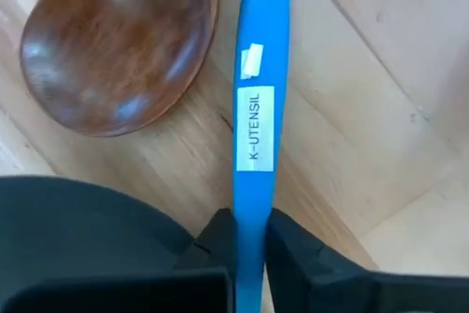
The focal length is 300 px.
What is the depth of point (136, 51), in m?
0.088
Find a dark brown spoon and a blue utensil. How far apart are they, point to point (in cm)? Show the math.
Dark brown spoon: at (117, 64), depth ~ 8.8 cm
Blue utensil: at (254, 140), depth ~ 9.4 cm
Gap in the image plane ~ 4.6 cm
Depth gap = 9.4 - 8.8 = 0.6 cm
Distance = sqrt(gap in the image plane**2 + depth gap**2) = sqrt(4.6**2 + 0.6**2) = 4.6 cm
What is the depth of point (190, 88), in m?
0.111
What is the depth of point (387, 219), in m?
0.109
